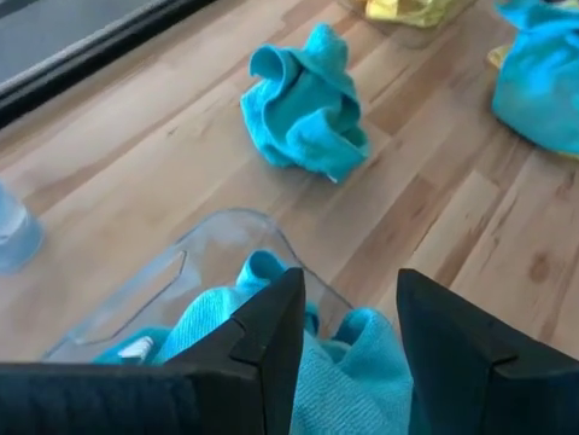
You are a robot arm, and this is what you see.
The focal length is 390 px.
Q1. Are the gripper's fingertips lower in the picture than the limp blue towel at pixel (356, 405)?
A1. No

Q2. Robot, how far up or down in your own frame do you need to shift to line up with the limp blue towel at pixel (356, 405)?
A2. Down: 3.4 inches

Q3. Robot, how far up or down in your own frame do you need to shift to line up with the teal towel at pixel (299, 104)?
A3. Up: 1.3 inches

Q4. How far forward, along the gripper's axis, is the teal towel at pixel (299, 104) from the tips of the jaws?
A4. 10.6 inches

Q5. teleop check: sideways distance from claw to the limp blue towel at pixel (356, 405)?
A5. Right: 0.3 inches

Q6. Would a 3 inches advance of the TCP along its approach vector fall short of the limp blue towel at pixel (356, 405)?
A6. No

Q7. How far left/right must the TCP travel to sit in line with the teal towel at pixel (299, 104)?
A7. Left: 1.2 inches

